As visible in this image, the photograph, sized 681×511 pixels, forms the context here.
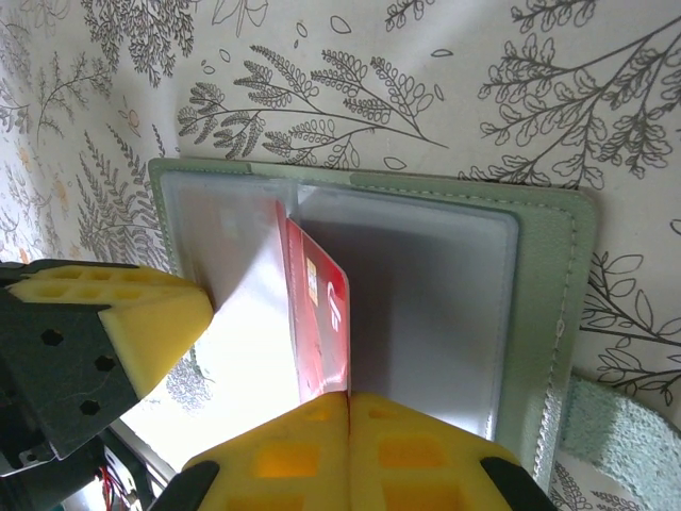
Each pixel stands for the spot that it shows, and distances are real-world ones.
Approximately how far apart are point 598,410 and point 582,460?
0.016 metres

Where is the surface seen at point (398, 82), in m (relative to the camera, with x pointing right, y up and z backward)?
(0.013, 0.041, -0.098)

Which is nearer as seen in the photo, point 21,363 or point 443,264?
point 443,264

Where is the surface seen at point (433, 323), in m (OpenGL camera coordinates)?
(0.024, -0.018, -0.110)

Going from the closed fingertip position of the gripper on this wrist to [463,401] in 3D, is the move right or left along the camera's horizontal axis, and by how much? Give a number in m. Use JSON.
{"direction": "right", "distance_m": 0.031}

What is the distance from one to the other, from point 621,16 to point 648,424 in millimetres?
79

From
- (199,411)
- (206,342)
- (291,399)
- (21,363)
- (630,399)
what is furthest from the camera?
(199,411)

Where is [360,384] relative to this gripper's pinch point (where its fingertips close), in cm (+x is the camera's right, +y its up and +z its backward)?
(0.4, -0.6, -4.2)

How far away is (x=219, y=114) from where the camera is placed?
0.470 ft

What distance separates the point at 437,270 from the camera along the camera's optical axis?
106 millimetres

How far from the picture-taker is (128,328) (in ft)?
0.446

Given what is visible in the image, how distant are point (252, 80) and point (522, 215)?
0.090 metres

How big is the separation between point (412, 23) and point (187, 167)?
10.2cm

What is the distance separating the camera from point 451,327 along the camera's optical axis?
0.351 ft

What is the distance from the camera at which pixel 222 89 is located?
13.8 cm

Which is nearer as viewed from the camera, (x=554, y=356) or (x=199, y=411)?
(x=554, y=356)

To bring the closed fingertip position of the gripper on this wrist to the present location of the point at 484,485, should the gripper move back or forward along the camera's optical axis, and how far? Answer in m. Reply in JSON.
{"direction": "back", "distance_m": 0.037}

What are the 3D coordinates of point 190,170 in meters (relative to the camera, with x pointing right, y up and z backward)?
(-0.058, 0.032, -0.157)

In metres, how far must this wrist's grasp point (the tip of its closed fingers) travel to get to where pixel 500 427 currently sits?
0.042

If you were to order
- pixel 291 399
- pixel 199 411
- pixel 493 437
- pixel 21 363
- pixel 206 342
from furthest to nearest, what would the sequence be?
pixel 199 411 → pixel 206 342 → pixel 291 399 → pixel 21 363 → pixel 493 437

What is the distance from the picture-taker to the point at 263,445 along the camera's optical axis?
69 millimetres

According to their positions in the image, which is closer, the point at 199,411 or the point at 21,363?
the point at 21,363

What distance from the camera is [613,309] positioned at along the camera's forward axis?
0.084 meters

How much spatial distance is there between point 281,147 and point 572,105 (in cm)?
8.1

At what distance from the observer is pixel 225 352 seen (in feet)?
0.605

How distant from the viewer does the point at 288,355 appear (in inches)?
5.98

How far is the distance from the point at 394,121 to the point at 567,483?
10.0 cm
